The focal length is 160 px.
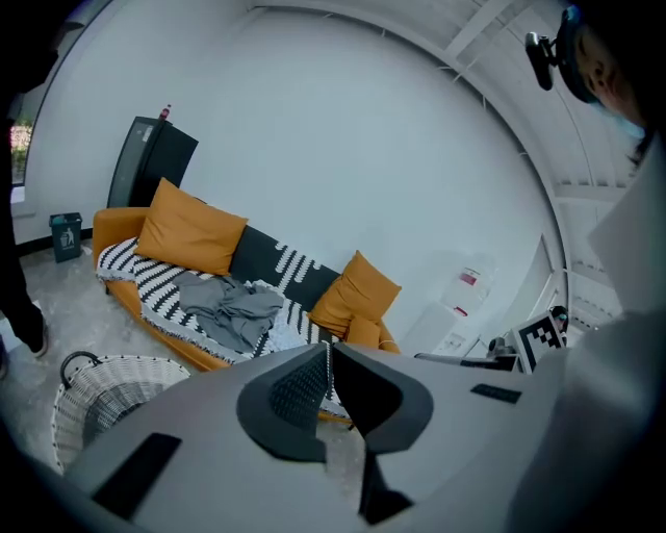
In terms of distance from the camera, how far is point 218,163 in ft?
2.66

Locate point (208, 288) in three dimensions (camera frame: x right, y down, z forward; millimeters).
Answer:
(-537, 87, 588)

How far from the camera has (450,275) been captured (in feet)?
3.44

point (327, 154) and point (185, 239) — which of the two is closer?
point (185, 239)

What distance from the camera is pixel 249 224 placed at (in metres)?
0.92

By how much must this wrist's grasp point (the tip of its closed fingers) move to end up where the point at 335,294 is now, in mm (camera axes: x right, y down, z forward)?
(22, 94, 805)

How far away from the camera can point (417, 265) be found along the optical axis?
1021 mm

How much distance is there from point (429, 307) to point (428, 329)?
0.17 m

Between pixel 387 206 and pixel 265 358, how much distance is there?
1.03 m

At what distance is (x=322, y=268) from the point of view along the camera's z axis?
98.0 centimetres

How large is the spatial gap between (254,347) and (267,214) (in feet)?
2.48

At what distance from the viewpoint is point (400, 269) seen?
1.02m

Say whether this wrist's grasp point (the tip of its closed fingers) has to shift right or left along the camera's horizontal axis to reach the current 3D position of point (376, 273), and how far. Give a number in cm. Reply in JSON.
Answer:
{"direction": "right", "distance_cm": 27.4}

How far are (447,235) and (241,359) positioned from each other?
1385 mm

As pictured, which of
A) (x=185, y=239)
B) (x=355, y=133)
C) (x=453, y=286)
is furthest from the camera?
(x=453, y=286)

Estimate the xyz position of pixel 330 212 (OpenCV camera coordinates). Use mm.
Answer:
(0, -345, 924)

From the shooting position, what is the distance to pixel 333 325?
0.88m

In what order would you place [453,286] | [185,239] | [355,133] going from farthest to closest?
[453,286]
[355,133]
[185,239]

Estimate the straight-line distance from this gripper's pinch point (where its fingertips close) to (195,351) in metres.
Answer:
0.60

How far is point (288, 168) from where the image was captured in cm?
84.7

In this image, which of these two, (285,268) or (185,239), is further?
(285,268)

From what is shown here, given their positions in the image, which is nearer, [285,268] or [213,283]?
[213,283]

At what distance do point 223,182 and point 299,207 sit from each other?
566mm

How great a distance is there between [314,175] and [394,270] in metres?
0.80

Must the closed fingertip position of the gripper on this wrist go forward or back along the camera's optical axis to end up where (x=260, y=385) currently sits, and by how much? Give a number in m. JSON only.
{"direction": "back", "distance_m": 0.056}

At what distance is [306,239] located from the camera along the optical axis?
37.95 inches

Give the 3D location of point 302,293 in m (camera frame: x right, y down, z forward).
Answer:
(-0.176, 0.149, 0.960)
